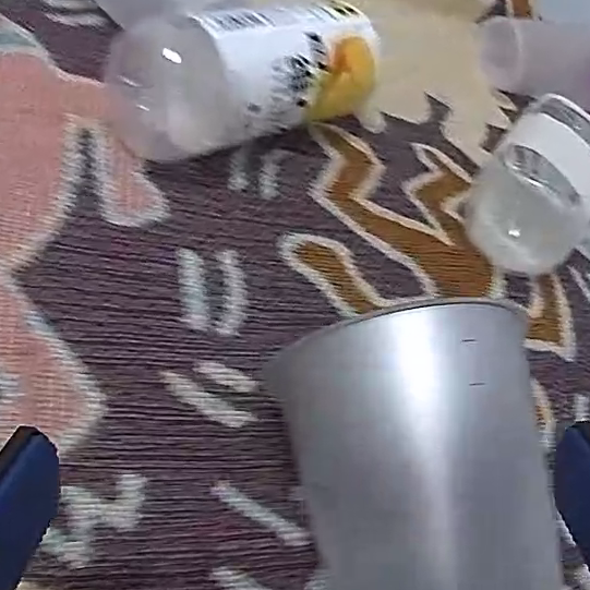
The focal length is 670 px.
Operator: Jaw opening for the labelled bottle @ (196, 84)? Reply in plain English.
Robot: Roughly 5.7 centimeters.
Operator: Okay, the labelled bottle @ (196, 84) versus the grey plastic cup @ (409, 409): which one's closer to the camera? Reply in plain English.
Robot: The grey plastic cup sits closer.
